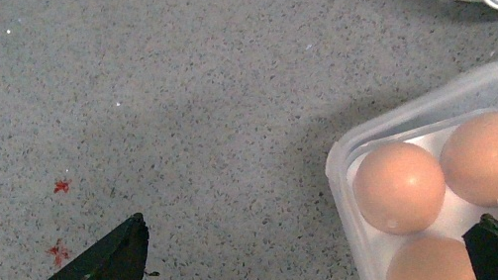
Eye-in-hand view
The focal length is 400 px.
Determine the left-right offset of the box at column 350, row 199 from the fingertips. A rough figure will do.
Right 3 cm.
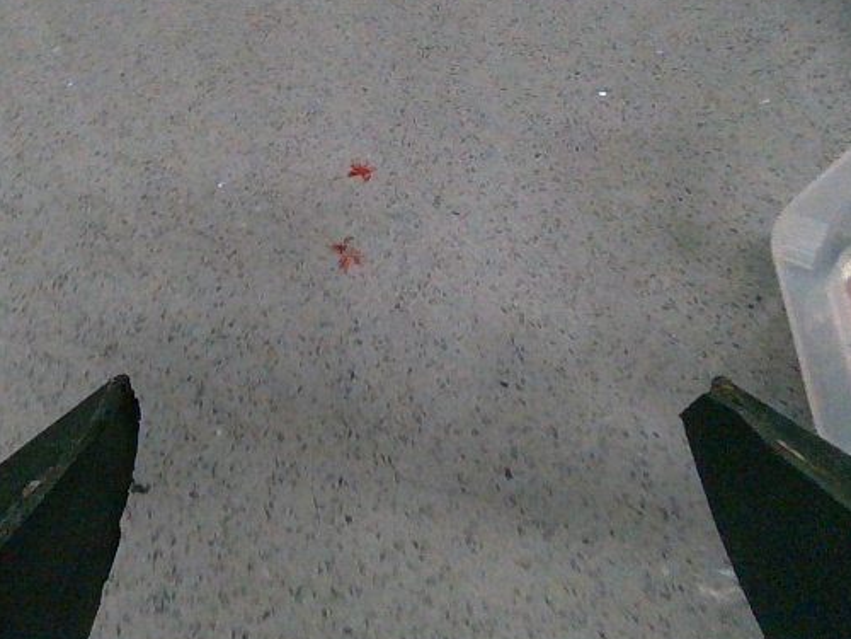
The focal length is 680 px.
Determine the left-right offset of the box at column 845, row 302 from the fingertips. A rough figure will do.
Right 15 cm.
